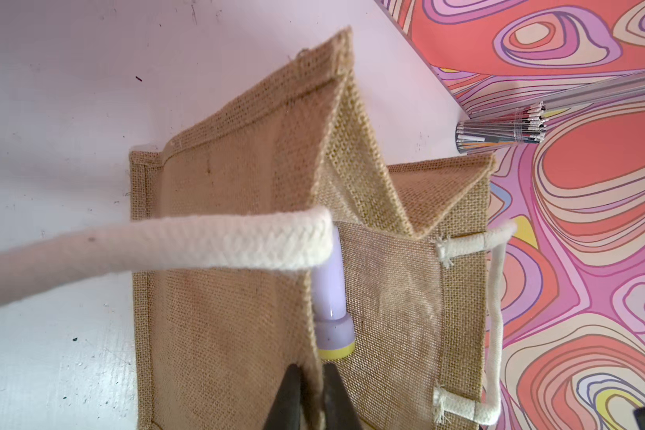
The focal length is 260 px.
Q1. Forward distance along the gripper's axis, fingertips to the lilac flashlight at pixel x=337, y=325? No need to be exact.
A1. Looking down the gripper's axis, the fingertips are behind the lilac flashlight at pixel x=337, y=325 by 0.13 meters.

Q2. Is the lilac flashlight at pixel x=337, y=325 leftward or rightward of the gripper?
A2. The side of the gripper that the lilac flashlight at pixel x=337, y=325 is on is the right.

